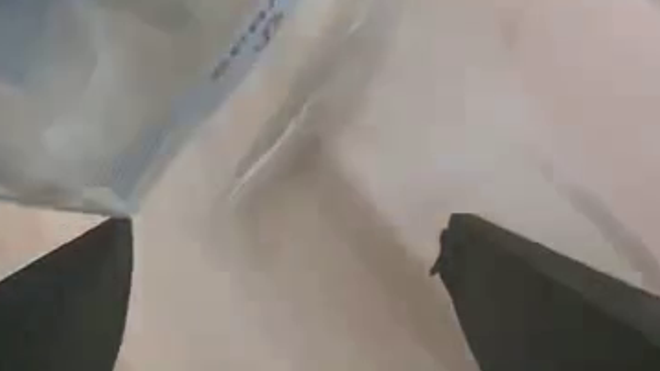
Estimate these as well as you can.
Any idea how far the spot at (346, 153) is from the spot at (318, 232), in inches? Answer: about 1 inch
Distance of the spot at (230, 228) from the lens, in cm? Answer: about 17 centimeters
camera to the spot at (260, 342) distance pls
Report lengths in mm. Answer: about 167 millimeters
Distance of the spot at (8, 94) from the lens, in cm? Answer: about 18 centimeters
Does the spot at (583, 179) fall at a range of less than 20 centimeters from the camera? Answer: yes
